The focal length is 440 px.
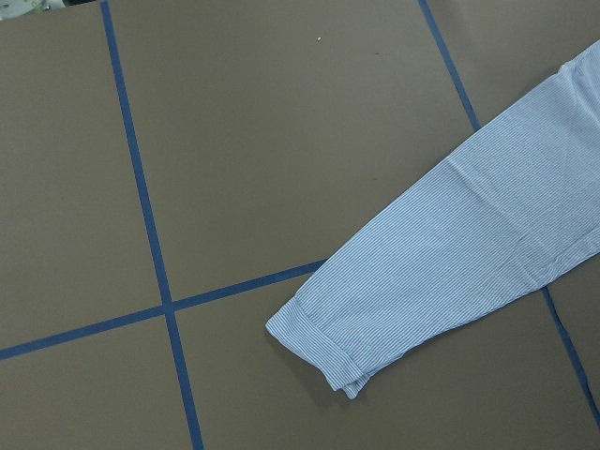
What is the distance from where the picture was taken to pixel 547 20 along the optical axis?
1.901 ft

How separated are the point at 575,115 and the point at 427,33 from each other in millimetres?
210

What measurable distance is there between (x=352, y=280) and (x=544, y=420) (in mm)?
243

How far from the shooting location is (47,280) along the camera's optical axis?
0.455 metres

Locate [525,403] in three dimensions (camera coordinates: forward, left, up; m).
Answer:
(0.453, -0.234, -0.183)

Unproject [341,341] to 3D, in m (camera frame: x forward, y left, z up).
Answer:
(0.450, -0.043, -0.118)

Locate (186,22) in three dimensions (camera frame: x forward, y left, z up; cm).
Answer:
(54.5, 14.3, 25.7)

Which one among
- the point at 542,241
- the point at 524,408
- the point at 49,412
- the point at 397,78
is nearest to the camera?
the point at 49,412

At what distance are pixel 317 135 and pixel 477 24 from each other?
0.885 feet

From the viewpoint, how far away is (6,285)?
1.481 feet

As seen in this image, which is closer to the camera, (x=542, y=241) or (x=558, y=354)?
(x=558, y=354)

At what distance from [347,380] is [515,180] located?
0.305 meters

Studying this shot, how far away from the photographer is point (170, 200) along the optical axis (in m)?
0.485

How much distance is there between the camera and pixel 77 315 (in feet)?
1.472

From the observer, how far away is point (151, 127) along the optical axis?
1.660 ft

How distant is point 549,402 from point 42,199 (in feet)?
1.917

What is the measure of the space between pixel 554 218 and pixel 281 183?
1.050ft

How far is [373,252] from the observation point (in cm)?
48.1

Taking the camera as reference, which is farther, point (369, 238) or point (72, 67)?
point (72, 67)

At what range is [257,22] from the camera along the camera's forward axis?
1.807ft

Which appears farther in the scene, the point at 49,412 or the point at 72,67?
the point at 72,67

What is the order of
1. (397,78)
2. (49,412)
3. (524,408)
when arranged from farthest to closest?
1. (397,78)
2. (524,408)
3. (49,412)

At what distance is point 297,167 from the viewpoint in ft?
1.655
